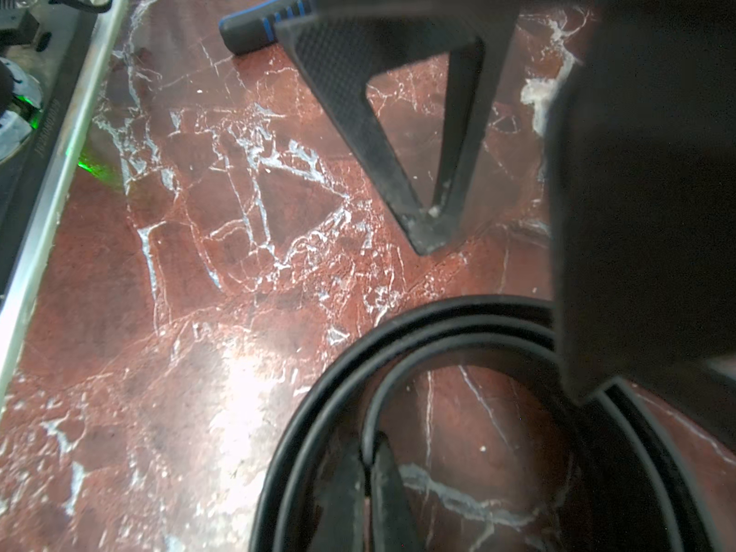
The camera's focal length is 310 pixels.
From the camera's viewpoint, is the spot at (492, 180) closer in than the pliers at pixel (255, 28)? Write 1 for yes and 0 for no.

1

